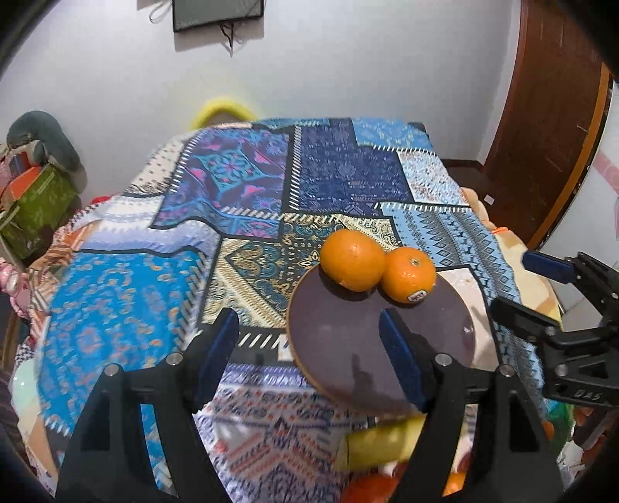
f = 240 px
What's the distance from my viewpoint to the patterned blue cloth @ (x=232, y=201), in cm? 33.0 centimeters
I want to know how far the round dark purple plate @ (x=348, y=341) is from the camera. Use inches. 8.3 inches
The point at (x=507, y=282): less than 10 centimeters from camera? No
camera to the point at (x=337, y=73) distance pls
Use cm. 97.8 centimeters
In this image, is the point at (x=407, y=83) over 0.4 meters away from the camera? Yes
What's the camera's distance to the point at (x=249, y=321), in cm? 22.0 centimeters
